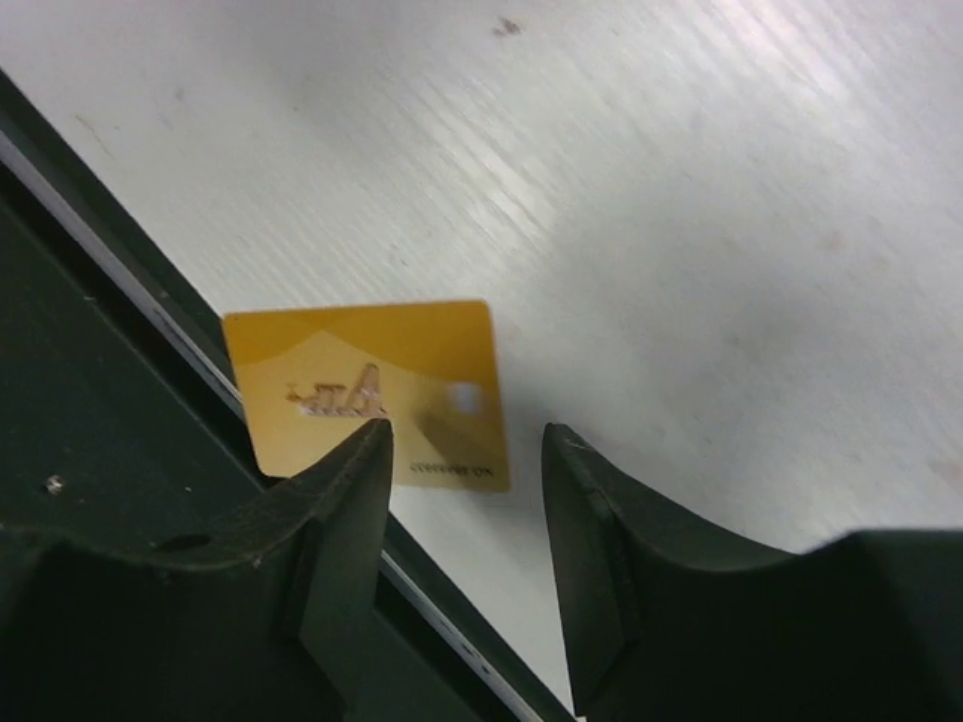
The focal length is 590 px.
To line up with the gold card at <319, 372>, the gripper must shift left.
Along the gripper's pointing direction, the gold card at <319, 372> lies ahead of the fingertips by 1.0 inches.
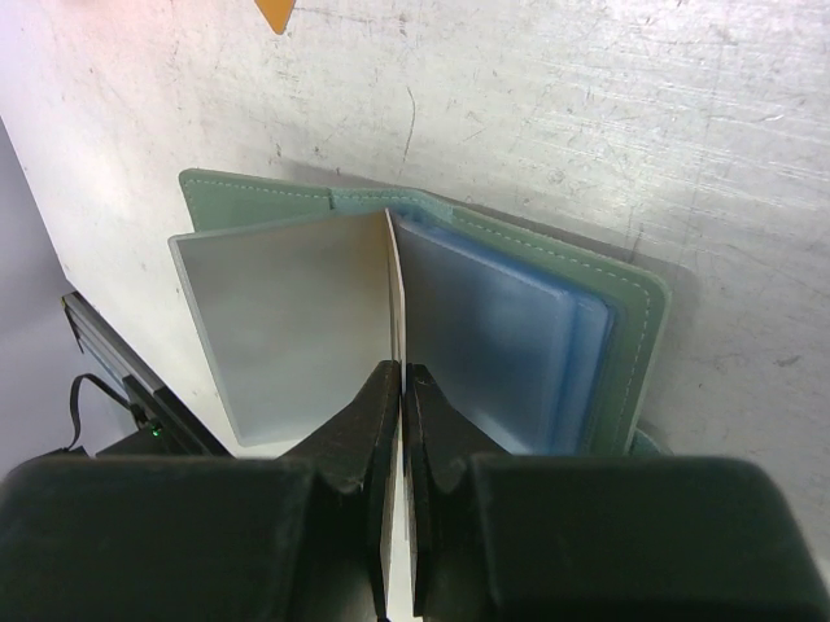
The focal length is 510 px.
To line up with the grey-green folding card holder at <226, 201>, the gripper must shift left.
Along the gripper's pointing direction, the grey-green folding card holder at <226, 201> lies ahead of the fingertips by 2.1 inches.
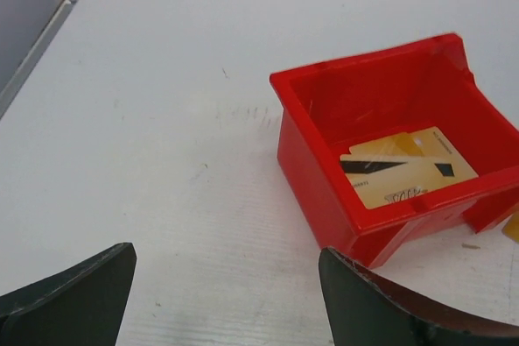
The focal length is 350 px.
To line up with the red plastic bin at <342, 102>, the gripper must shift right.
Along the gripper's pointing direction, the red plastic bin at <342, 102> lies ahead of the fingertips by 5.4 inches.
